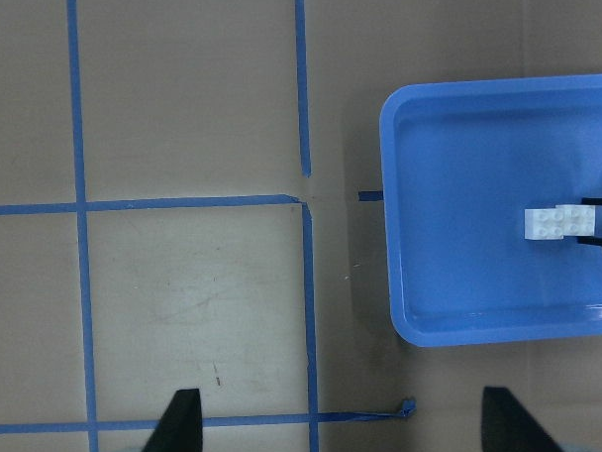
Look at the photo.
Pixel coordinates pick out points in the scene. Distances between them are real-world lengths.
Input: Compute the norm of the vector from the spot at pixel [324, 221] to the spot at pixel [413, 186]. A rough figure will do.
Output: 103mm.
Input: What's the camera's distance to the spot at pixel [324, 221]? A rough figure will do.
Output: 496mm.
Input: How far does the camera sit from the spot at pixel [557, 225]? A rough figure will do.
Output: 474mm.
